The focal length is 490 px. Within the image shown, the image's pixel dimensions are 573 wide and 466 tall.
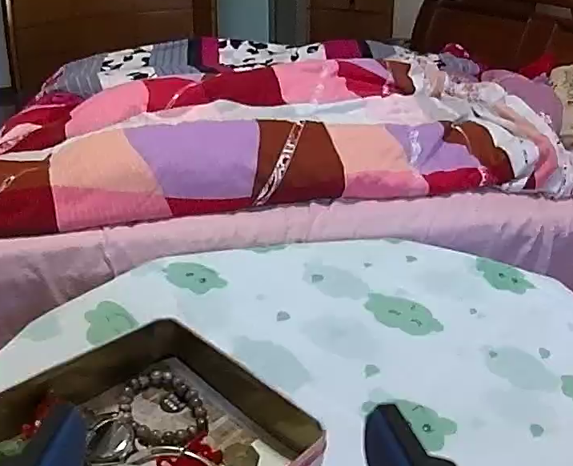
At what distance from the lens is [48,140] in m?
1.04

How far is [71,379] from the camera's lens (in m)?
0.28

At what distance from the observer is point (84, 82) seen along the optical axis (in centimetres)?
156.1

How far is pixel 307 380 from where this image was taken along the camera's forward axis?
33.9 centimetres

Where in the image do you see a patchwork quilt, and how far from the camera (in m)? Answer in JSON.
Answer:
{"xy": [314, 154], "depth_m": 0.964}

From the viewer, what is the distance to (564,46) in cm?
159.8

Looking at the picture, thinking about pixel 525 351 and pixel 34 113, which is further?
pixel 34 113

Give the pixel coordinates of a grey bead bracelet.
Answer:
(166, 403)

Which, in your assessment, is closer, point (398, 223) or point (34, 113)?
point (398, 223)

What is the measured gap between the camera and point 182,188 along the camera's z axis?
2.851 ft

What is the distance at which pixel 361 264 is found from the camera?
18.43 inches

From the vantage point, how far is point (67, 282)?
0.79 meters

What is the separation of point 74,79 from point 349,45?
1.26 m

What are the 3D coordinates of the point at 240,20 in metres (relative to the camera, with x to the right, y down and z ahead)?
(-0.328, -1.751, 3.757)

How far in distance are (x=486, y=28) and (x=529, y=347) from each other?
2178mm

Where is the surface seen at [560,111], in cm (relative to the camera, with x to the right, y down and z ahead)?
(88.5, -40.2, 136.4)

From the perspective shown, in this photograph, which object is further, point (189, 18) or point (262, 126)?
point (189, 18)

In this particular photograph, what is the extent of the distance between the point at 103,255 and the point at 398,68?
1118mm

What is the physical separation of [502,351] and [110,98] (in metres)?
1.02
